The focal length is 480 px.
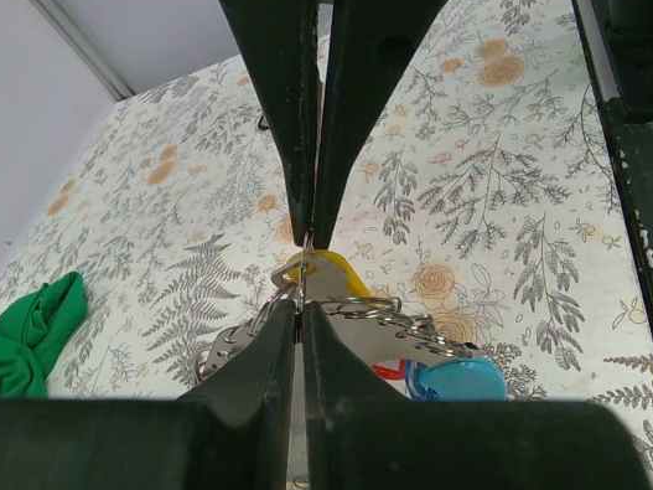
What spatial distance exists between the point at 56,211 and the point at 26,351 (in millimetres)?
290

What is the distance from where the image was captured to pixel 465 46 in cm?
47.2

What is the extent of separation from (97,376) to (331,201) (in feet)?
1.17

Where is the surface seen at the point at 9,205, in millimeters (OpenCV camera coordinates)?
(-457, -57, 672)

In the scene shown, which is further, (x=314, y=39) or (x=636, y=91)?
(x=636, y=91)

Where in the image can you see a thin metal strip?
(304, 249)

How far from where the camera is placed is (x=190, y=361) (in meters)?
0.37

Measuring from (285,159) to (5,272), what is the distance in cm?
64.5

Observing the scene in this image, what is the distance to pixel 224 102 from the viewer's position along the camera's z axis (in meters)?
0.64

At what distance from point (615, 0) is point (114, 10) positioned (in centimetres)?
71.3

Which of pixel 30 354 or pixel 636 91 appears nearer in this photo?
pixel 636 91

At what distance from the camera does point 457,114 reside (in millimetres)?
416

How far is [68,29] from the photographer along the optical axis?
0.78 m

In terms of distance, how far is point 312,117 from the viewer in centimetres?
12.1

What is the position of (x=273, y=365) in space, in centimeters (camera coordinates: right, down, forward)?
(-1.0, 2.3, 9.3)

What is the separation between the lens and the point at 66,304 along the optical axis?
1.530 ft

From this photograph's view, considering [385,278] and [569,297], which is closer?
[569,297]

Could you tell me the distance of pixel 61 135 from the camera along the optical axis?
762mm
